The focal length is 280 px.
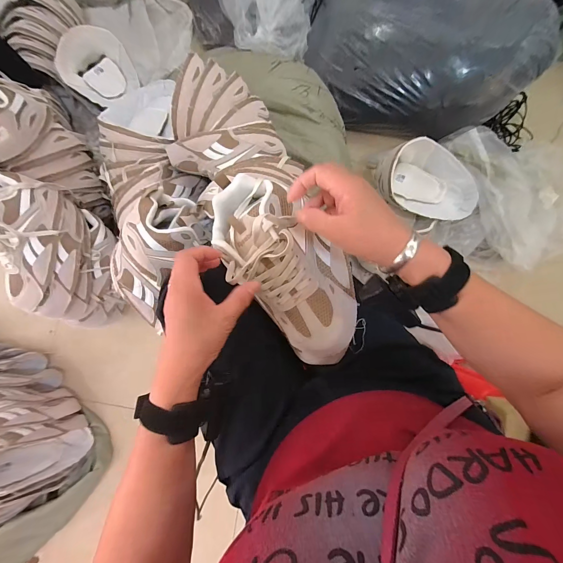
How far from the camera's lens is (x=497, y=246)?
70.8cm

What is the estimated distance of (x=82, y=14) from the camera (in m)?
0.782

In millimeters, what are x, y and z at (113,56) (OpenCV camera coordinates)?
(-427, -573, 720)

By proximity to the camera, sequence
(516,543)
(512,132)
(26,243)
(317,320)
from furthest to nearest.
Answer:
(512,132), (26,243), (317,320), (516,543)

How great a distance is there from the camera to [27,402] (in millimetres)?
642

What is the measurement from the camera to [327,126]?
0.602 metres

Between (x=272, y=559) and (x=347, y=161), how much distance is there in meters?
0.680

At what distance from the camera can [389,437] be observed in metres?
0.237

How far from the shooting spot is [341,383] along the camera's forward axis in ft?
1.264

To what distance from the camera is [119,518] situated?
0.231 m

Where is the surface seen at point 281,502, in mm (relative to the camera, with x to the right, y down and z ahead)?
(0, 140, 179)

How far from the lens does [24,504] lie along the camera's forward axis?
67.5 centimetres

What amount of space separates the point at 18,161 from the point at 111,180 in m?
0.155

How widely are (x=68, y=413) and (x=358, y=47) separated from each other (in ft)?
3.765

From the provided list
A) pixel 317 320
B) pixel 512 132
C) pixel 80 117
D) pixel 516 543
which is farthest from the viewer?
pixel 80 117

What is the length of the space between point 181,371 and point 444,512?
218 millimetres

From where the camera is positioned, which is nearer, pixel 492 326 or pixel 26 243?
pixel 492 326

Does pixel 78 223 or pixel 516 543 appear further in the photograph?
pixel 78 223

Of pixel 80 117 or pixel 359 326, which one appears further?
pixel 80 117

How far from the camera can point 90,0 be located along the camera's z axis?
78.6 centimetres

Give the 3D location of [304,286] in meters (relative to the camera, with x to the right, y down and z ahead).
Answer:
(0.028, 0.006, 0.352)

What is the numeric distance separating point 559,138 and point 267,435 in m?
1.113

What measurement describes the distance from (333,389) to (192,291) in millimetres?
232
